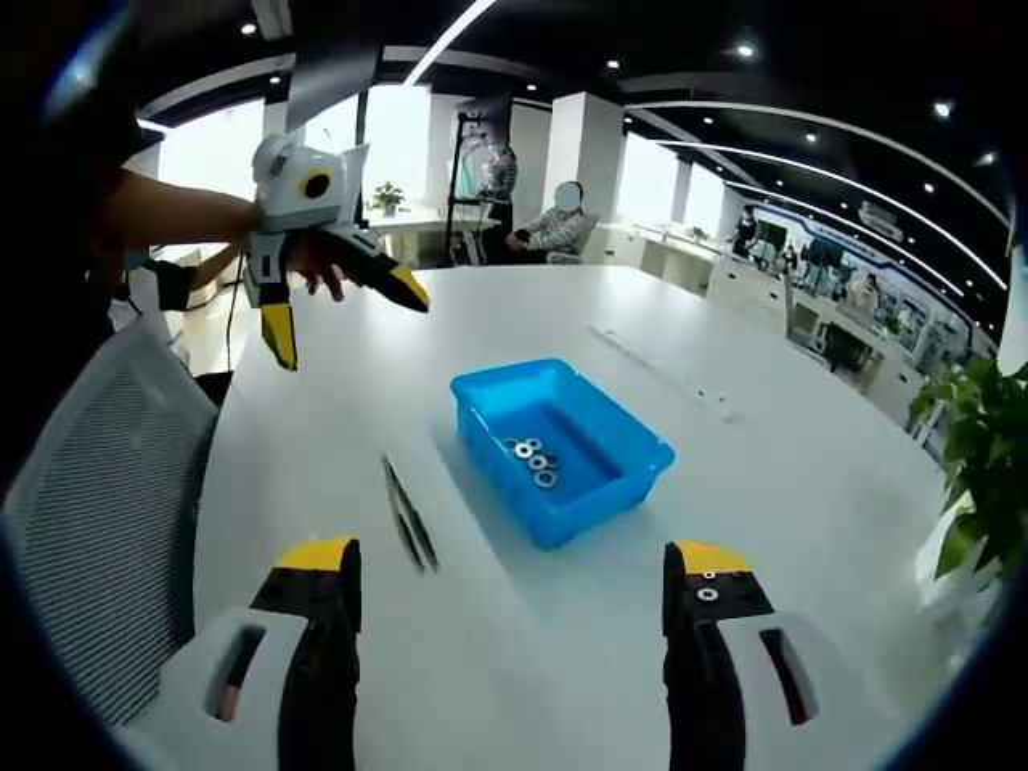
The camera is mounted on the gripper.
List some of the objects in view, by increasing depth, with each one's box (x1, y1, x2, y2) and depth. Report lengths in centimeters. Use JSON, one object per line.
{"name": "black tweezers", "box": [382, 453, 439, 572], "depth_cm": 22.3}
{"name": "blue plastic bin", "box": [451, 360, 675, 549], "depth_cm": 29.4}
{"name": "gray mesh chair", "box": [781, 275, 826, 365], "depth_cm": 140.5}
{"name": "white cabinet", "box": [707, 259, 785, 336], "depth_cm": 189.2}
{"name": "green potted plant", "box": [371, 182, 405, 217], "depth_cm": 261.7}
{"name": "white cabinet", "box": [606, 228, 647, 268], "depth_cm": 312.4}

